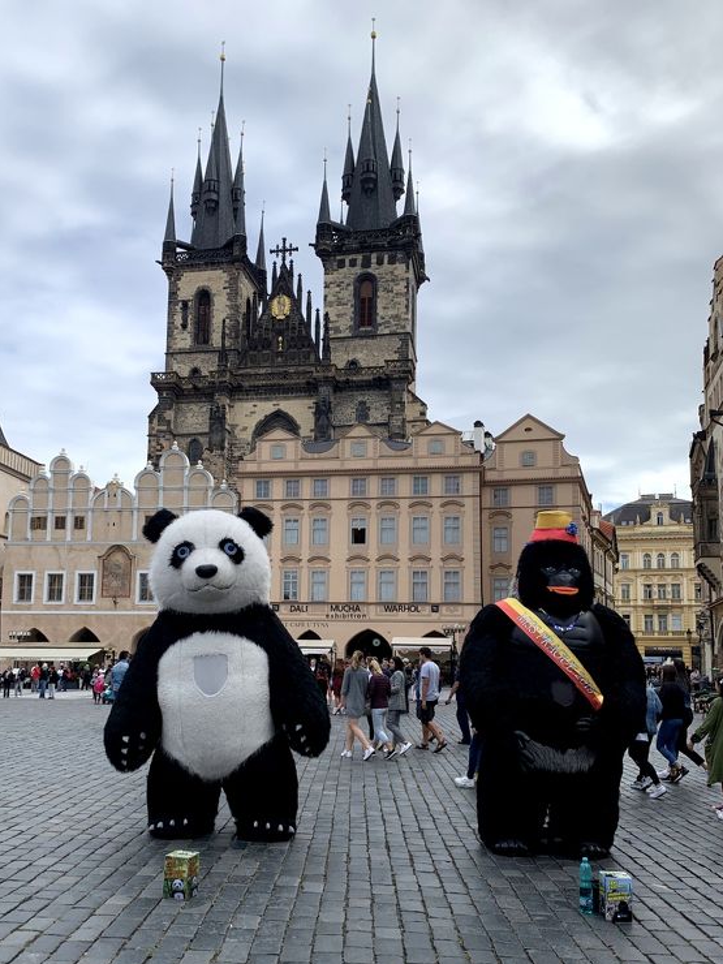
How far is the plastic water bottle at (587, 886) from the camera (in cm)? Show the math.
Edges: (586, 858), (586, 914)
Real size ≈ 31.3 cm
Size in pixels = 914 - 858 = 56 px
Focal length ≈ 850 px
Depth = focal length * real size / size in pixels = 850 * 31.3 / 56 = 475.1 cm
